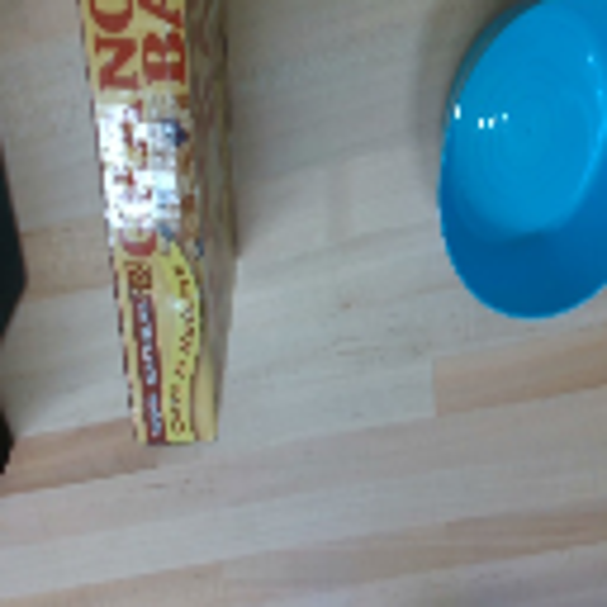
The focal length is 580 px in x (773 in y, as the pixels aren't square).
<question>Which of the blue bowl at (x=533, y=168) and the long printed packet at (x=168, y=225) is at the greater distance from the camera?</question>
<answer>the blue bowl</answer>
